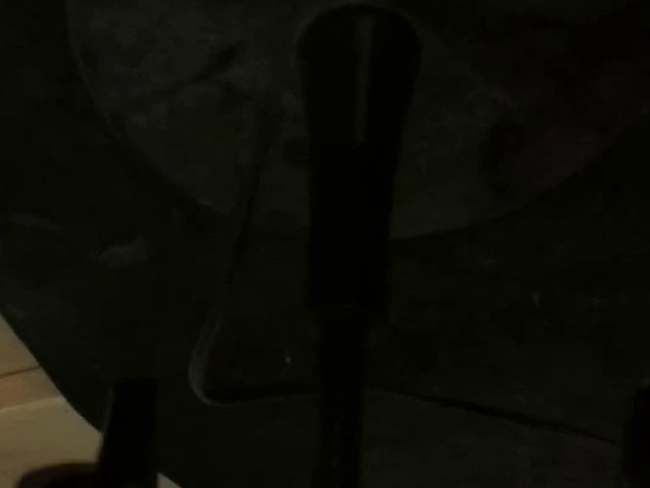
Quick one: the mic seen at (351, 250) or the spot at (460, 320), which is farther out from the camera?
The spot at (460, 320).
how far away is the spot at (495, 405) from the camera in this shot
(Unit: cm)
Roughly 30.9 cm.
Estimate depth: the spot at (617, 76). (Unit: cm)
Roughly 18.9 cm.
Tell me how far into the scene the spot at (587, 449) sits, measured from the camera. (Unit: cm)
Roughly 33.1 cm.
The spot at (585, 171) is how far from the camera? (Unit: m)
Roughly 0.216 m.
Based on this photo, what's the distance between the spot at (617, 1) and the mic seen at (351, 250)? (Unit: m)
Roughly 0.069 m.
